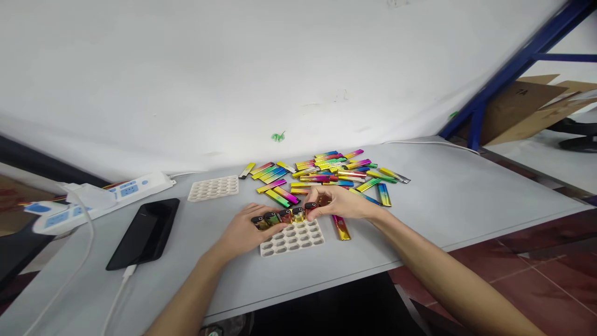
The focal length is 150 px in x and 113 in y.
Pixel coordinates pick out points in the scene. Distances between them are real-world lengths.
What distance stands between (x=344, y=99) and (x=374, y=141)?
0.258 meters

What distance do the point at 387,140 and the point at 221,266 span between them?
25.21 inches

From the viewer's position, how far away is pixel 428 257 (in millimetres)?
214

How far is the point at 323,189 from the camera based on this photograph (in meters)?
0.273

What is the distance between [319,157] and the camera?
0.471m

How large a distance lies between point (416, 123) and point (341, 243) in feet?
1.818

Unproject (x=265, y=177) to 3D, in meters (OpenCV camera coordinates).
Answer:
(-0.101, 0.034, 0.414)

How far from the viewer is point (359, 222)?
0.314 meters

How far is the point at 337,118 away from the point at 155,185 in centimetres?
54.0

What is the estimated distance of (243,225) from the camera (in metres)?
0.259

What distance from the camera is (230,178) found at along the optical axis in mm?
409

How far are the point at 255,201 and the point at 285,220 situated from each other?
113 millimetres

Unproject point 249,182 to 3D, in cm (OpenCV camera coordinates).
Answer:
(-14.3, 5.2, 41.1)

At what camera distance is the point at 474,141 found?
20.13 inches

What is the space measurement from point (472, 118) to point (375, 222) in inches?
23.77

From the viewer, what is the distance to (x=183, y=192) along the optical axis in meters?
0.403

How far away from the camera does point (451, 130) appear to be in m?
0.563

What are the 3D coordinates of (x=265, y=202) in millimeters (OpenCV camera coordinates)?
(-89, 112, 365)
